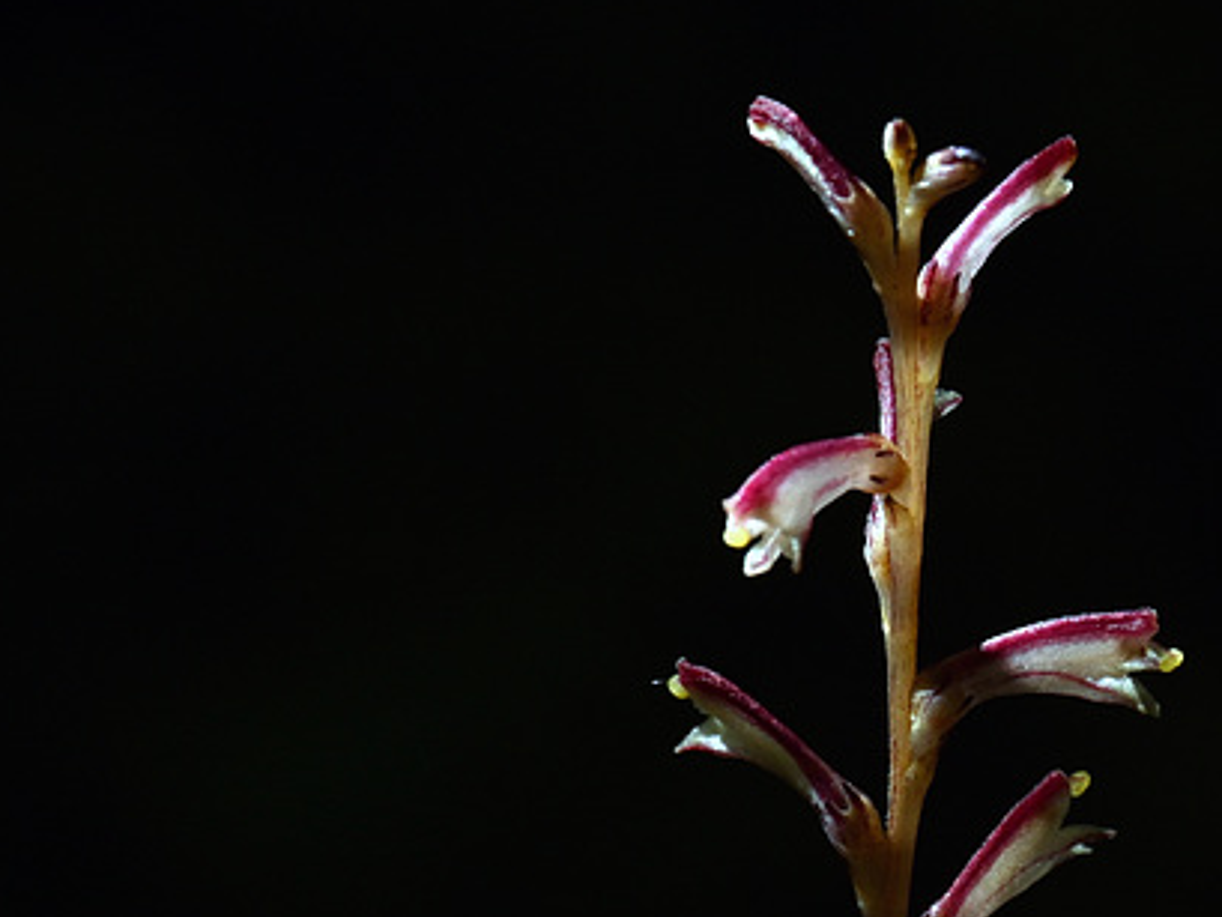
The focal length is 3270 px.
The curved flower tube at (1050, 667) is roughly 0.003 metres across.
The span of the curved flower tube at (1050, 667) along its longest direction is 0.011 metres.
The curved flower tube at (1050, 667) appears at a camera distance of 0.133 metres.
